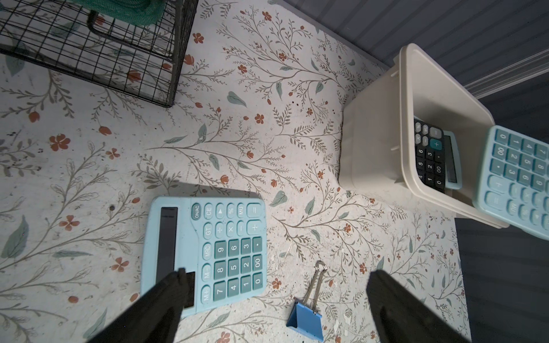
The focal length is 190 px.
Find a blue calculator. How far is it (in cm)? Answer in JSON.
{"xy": [204, 235], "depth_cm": 22.6}
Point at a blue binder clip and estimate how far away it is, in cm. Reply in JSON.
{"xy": [304, 320], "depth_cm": 26.8}
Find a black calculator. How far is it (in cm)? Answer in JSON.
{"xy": [429, 155], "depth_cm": 32.2}
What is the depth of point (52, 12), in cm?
21.5
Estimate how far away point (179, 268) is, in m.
0.205
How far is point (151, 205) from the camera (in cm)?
19.3
